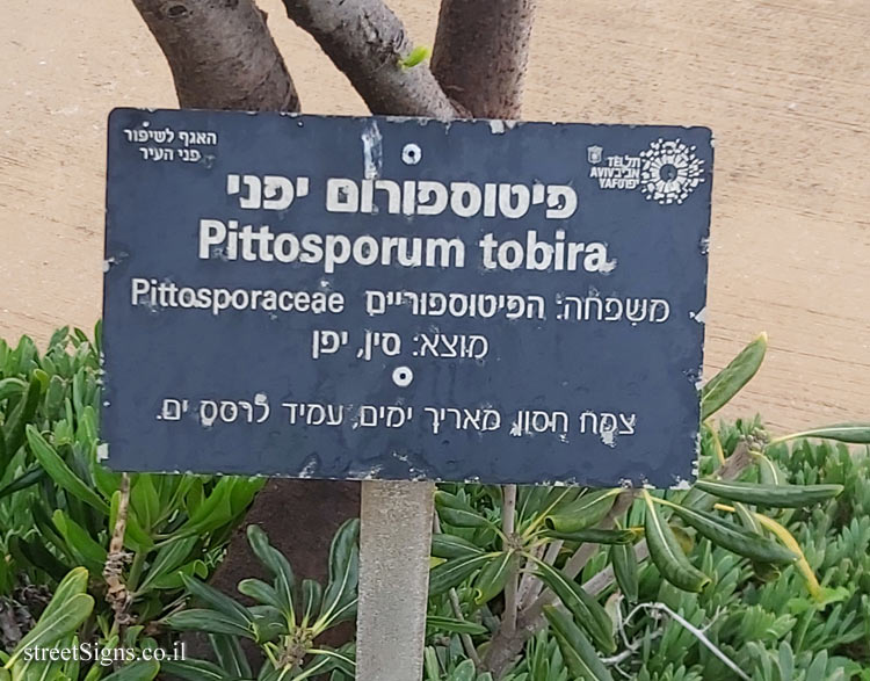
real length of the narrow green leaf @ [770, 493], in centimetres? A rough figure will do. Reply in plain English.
Measured along its longest side, the narrow green leaf @ [770, 493] is about 8 cm.
